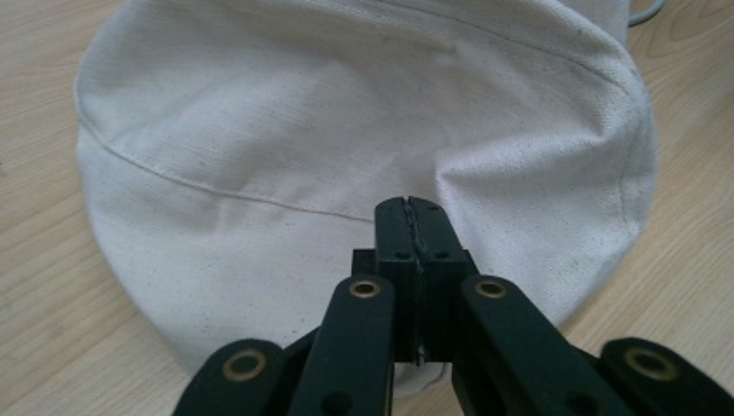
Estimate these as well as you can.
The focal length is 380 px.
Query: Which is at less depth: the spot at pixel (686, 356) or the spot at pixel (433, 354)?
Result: The spot at pixel (433, 354).
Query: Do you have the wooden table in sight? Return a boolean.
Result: True
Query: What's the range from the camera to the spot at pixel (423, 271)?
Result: ~8.1 centimeters.
